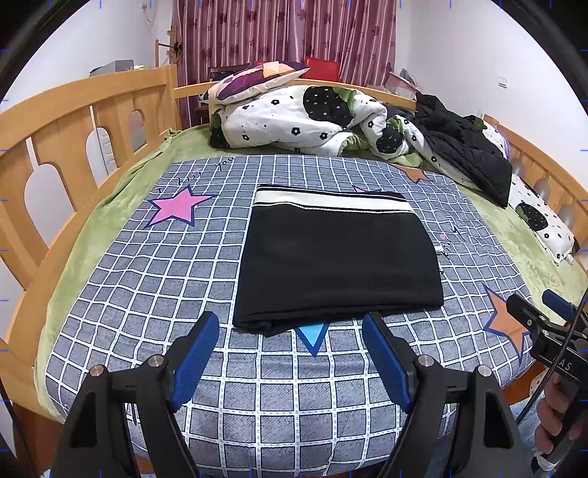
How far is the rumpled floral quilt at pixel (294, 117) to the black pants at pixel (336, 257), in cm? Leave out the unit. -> 49.9
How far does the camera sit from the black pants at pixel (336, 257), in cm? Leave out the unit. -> 33.3
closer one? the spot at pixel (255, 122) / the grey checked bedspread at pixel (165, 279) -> grey checked bedspread at pixel (165, 279)
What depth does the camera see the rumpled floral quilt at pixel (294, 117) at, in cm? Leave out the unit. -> 59.6
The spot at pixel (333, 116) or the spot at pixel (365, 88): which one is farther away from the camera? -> spot at pixel (365, 88)
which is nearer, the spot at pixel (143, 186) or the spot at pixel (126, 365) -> spot at pixel (126, 365)
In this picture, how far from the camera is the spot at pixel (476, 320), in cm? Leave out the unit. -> 28.3
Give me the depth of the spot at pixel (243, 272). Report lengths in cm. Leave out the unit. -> 31.6
